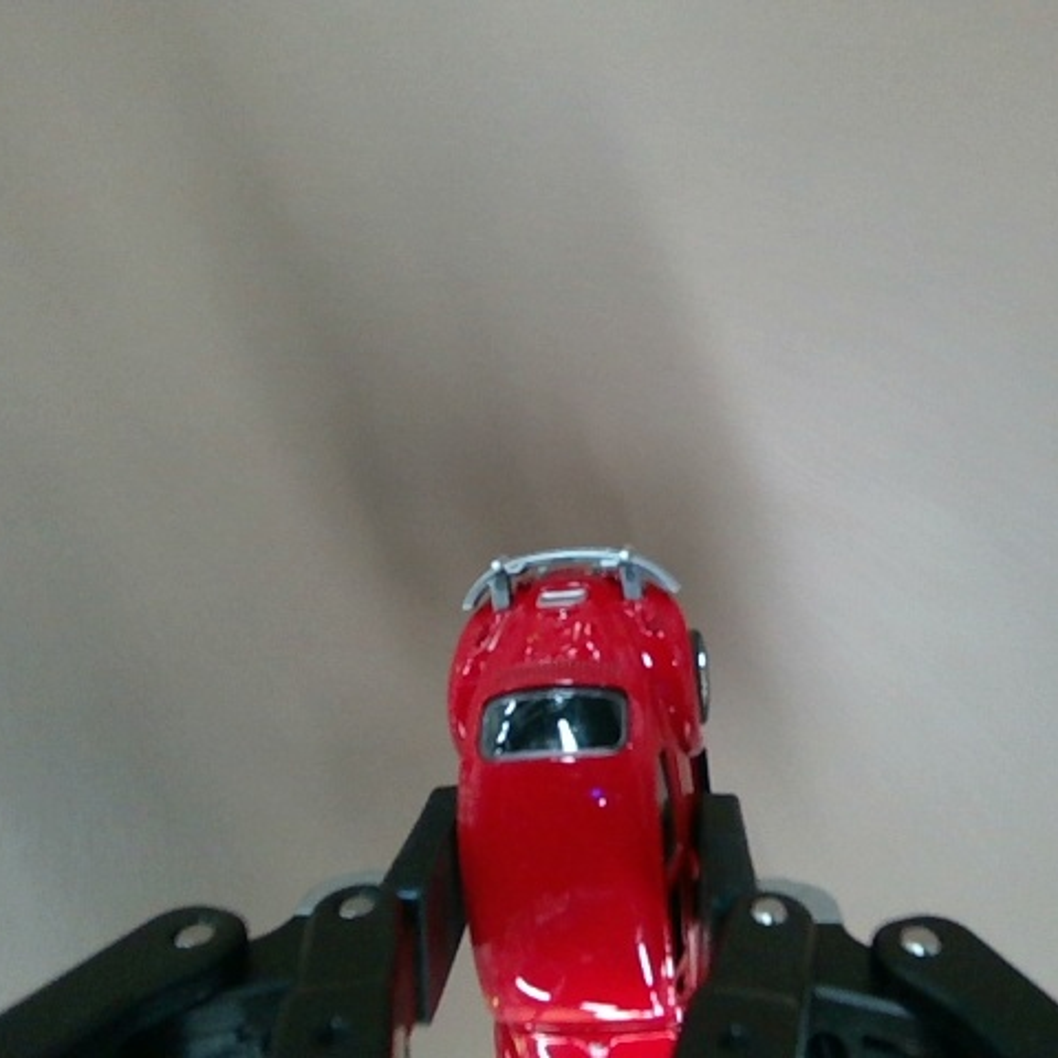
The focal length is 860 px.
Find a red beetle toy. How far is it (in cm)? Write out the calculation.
Pixel: (580, 682)
Opposite edges: (460, 804), (696, 802)
Span in pixels = √((696 - 460)² + (804 - 802)²) = 236 px
Actual span ≈ 4.0 cm
Depth = focal length · actual span / span in pixels = 860 · 4.0 / 236 = 14.6 cm
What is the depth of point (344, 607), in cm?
25.0
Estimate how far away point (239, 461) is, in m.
0.248
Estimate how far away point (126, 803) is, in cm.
26.0
